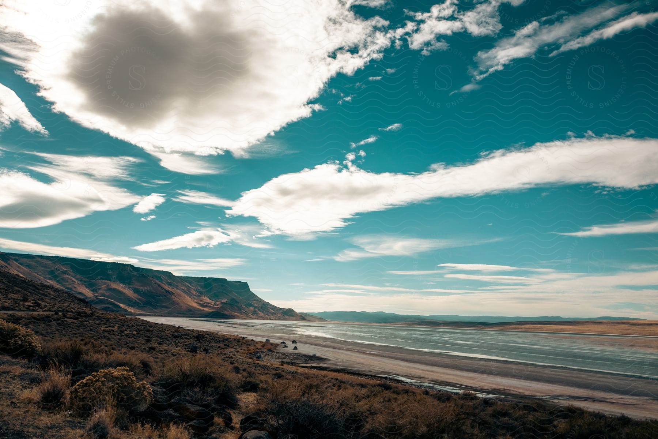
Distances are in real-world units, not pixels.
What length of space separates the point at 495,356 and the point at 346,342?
25932 mm

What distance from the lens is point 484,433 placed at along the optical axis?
36.0ft

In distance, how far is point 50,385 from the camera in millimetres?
8250

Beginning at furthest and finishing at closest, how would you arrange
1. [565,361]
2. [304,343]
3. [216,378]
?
[304,343]
[565,361]
[216,378]

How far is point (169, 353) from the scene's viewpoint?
24.1 metres

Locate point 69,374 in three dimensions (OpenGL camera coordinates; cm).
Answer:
(-777, -463, -1030)

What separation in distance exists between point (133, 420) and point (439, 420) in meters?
8.17

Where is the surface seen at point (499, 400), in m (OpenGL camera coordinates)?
(9.96, -10.53, -20.06)

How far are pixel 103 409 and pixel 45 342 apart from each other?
11.6 m

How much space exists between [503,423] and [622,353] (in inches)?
2508

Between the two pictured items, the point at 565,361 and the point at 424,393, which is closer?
the point at 424,393

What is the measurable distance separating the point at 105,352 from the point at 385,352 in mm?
39461

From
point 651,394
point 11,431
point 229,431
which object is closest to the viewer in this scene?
point 11,431

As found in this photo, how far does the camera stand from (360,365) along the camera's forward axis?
34406 millimetres

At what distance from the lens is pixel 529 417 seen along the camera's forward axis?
13.1 meters

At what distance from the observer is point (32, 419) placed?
22.4 feet

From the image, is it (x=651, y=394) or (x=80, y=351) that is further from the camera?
(x=651, y=394)

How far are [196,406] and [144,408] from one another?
149 cm

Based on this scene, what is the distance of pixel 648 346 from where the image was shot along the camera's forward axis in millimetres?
75875

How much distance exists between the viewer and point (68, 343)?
13852 millimetres

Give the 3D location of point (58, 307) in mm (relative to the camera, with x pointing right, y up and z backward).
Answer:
(-38078, -12418, -48344)

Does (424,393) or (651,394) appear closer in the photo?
(424,393)

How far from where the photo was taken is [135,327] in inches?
1663
